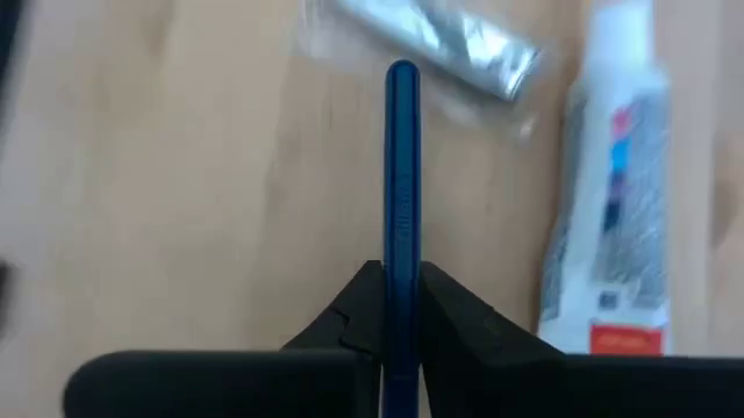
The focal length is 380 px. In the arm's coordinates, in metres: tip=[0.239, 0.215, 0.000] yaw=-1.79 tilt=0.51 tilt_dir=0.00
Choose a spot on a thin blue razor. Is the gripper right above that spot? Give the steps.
Thin blue razor: pixel (402, 174)
Going straight down, the gripper lands at: (406, 275)
Offset right in the picture ≈ 0.000 m
Offset up in the picture ≈ 0.027 m
Picture right, in the arm's axes = (cos(yaw), sin(yaw)) = (cos(-1.79), sin(-1.79)) = (-0.217, -0.976)
Picture up, in the arm's axes = (-sin(yaw), cos(yaw)) = (0.976, -0.217)
Move = offset right * picture right + offset up * picture up = 0.000 * (-0.217, -0.976) + 0.027 * (0.976, -0.217) = (0.026, -0.006) m
New position = tip + move = (0.239, 0.215) + (0.026, -0.006) = (0.265, 0.209) m
Length of the move = sqrt(0.026^2 + (-0.006)^2) = 0.027 m
Lined up (within 0.02 m)? 0.027 >= 0.02, so no
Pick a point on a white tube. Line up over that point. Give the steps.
White tube: pixel (610, 174)
Going straight down, the gripper lands at: (406, 275)
Offset right in the picture ≈ 0.056 m
Offset up in the picture ≈ 0.028 m
Picture right, in the arm's axes = (cos(yaw), sin(yaw)) = (cos(-1.79), sin(-1.79)) = (-0.217, -0.976)
Picture up, in the arm's axes = (-sin(yaw), cos(yaw)) = (0.976, -0.217)
Move = offset right * picture right + offset up * picture up = 0.056 * (-0.217, -0.976) + 0.028 * (0.976, -0.217) = (0.015, -0.061) m
New position = tip + move = (0.239, 0.215) + (0.015, -0.061) = (0.254, 0.154) m
Length of the move = sqrt(0.015^2 + (-0.061)^2) = 0.063 m
Lined up to begin with (within 0.02 m)? 0.063 >= 0.02, so no
